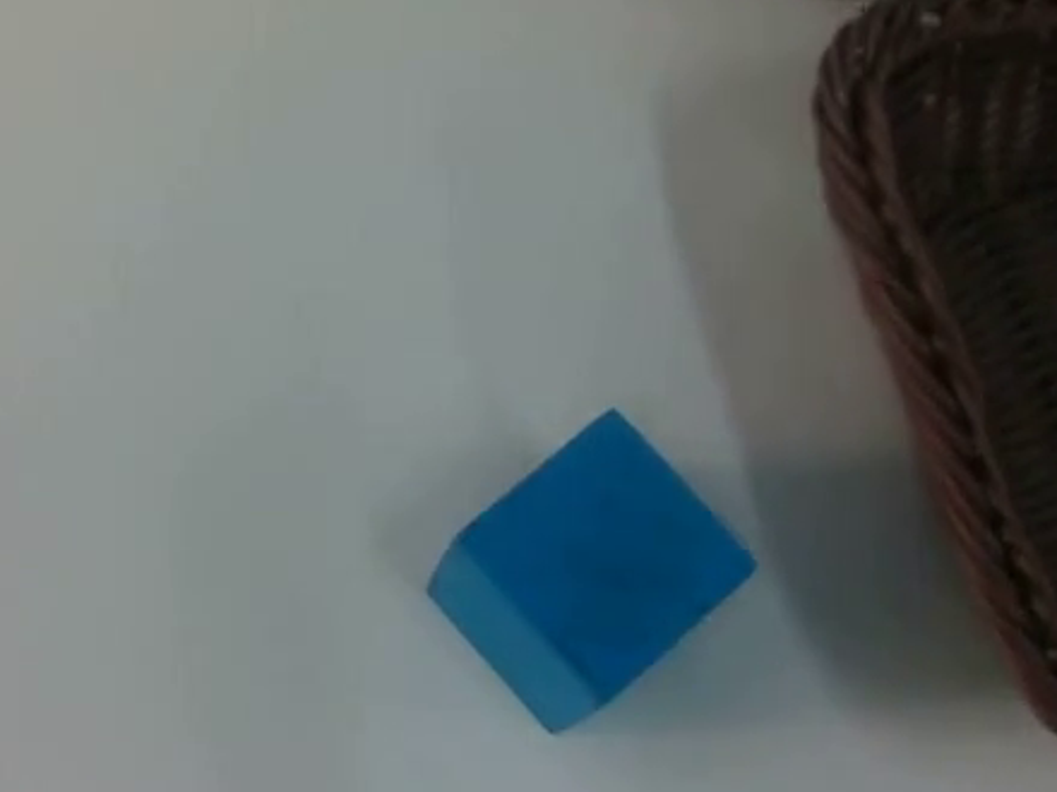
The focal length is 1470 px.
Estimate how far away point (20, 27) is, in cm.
38.8
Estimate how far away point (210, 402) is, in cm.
36.7
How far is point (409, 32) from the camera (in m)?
0.403
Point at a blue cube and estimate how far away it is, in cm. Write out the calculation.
Location: (594, 565)
Edges: (486, 660), (686, 483)
Apparent span = sqrt((686 - 486)^2 + (660 - 483)^2) = 267 px
Actual span ≈ 6.3 cm
Depth = focal length * actual span / apparent span = 1470 * 6.3 / 267 = 34.7 cm
